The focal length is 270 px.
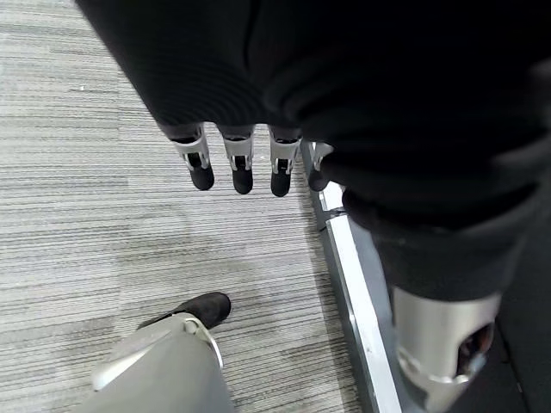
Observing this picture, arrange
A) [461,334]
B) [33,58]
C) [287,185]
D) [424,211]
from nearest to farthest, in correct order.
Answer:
1. [424,211]
2. [461,334]
3. [287,185]
4. [33,58]

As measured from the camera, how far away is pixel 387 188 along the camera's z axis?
5.6 cm

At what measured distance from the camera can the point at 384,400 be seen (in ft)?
1.532

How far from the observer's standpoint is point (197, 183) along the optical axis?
0.596ft

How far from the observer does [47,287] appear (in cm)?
51.0

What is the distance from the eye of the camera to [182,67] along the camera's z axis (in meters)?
0.062

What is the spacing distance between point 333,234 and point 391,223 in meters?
0.494

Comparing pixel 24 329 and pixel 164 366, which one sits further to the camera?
pixel 24 329

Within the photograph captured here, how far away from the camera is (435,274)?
6.0 cm

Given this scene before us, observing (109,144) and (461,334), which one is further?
(109,144)

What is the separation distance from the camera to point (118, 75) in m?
0.692

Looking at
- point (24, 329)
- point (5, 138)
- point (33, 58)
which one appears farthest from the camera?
point (33, 58)

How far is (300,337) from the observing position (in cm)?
61.6

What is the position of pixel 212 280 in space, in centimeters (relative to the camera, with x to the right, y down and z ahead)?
(-15.5, 12.9, 59.9)

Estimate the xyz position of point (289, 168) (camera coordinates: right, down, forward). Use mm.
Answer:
(4, -29, 143)

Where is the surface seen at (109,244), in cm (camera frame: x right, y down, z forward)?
(-35.8, 4.7, 56.3)

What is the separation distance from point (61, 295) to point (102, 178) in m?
0.254

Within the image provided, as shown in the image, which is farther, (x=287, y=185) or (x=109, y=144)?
(x=109, y=144)

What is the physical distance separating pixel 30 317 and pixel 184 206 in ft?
1.130

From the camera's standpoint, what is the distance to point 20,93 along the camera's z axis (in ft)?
2.002

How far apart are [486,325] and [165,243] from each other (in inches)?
23.65

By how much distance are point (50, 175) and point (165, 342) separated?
0.557 m

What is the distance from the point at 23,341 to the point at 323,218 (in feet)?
1.996
